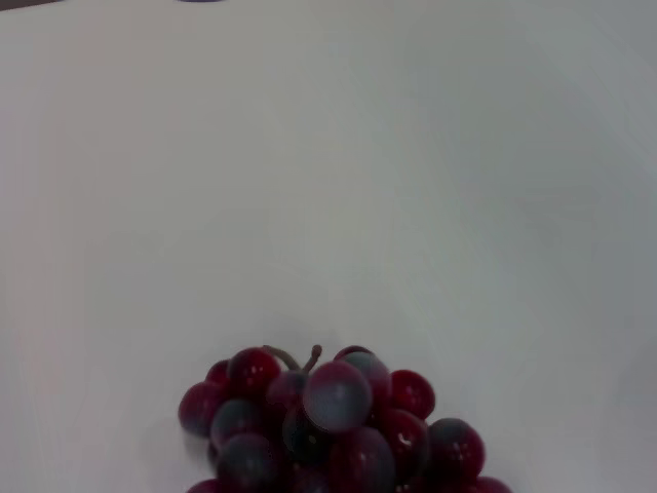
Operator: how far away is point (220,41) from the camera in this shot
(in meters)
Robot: 0.347 m.
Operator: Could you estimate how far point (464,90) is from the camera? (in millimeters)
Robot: 336 mm.
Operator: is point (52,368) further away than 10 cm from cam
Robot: Yes.
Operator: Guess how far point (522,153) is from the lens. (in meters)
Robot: 0.312 m.
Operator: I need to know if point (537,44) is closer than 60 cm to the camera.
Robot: Yes.
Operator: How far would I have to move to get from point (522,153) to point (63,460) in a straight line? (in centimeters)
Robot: 24.2 cm.
